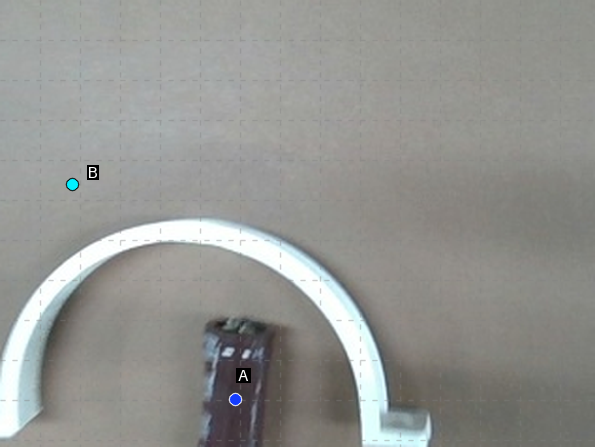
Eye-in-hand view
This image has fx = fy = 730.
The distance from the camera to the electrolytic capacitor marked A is 29.0 centimeters.
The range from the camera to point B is 31.5 centimeters.
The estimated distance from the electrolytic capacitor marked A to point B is 11.6 centimeters.
